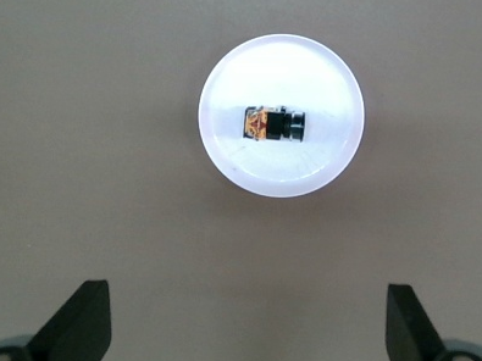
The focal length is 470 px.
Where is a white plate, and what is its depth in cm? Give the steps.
Position in the image: (293, 72)
Opposite edges: (199, 115), (363, 115)
Span in pixels = 363 - 199 = 164 px
Real span ≈ 18.4 cm
Depth = focal length × real span / span in pixels = 470 × 18.4 / 164 = 52.7 cm
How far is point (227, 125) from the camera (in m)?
0.55
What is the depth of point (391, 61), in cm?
53.8
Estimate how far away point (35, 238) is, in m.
0.57
